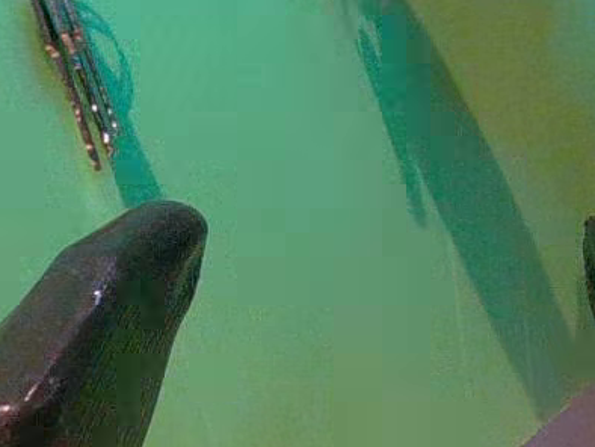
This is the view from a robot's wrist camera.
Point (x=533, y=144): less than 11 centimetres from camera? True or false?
False.
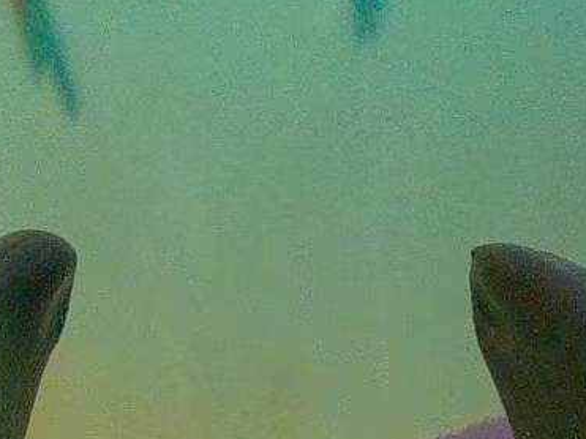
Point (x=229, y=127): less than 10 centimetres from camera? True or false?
False.
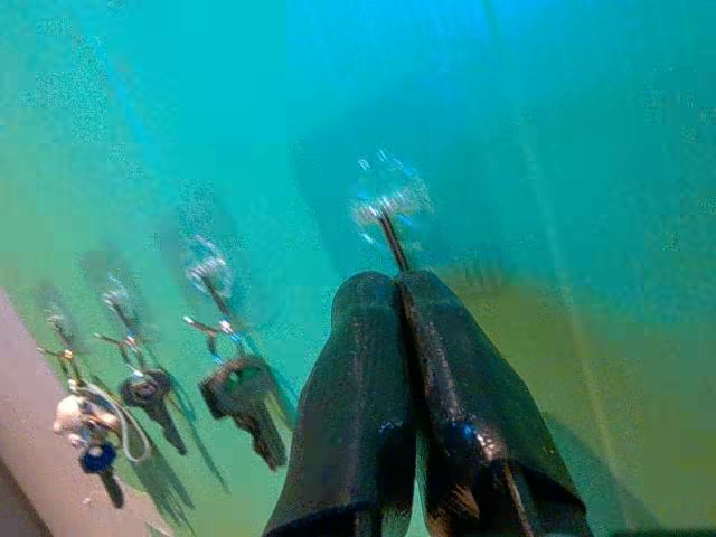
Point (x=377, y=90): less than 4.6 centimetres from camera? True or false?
False.
